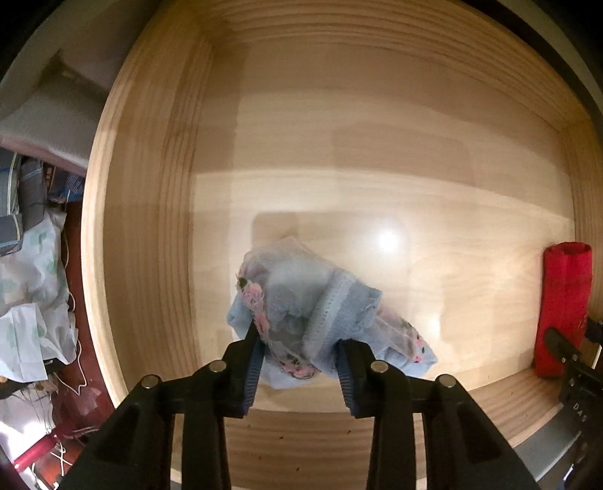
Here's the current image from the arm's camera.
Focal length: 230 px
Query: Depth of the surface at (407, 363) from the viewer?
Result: 9.4cm or so.
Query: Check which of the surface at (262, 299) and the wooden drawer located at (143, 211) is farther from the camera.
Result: The wooden drawer located at (143, 211) sits farther back.
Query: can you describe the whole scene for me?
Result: the view looks down into a pale wooden drawer or box, with black gripper fingers at a crumpled light blue cloth with pink flowers. a rolled red item sits at the right side. on the left, outside the wood, there are some fabrics and thin white cables over a reddish-brown surface.
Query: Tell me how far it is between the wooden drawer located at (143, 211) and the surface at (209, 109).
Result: Just about 7.8cm.
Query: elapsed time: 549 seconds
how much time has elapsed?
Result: 549 seconds
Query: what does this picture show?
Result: a black two-fingered gripper is at a bundled light blue floral cloth inside a light wooden drawer or box.
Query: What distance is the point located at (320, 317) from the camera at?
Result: Depth: 9.1cm.
